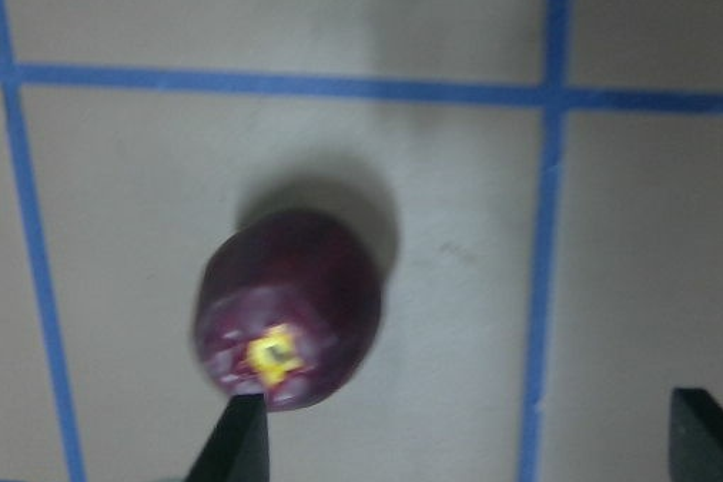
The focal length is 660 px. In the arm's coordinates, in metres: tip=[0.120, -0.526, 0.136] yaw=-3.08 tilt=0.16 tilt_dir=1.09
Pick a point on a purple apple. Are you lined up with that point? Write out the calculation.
Purple apple: pixel (287, 318)
Where the gripper would land: (468, 219)
Offset right in the picture ≈ -0.067 m
Offset up in the picture ≈ -0.019 m
Picture right, in the arm's axes = (cos(yaw), sin(yaw)) = (cos(-3.08), sin(-3.08)) = (-0.998, -0.062)
Picture up, in the arm's axes = (-sin(yaw), cos(yaw)) = (0.062, -0.998)
Move = offset right · picture right + offset up · picture up = -0.067 · (-0.998, -0.062) + (-0.019) · (0.062, -0.998) = (0.066, 0.023) m
Target = tip + move = (0.120, -0.526) + (0.066, 0.023) = (0.186, -0.503) m
Length of the move = √(0.066² + 0.023²) = 0.070 m
Lined up (within 0.02 m)? 0.070 ≥ 0.02, so no
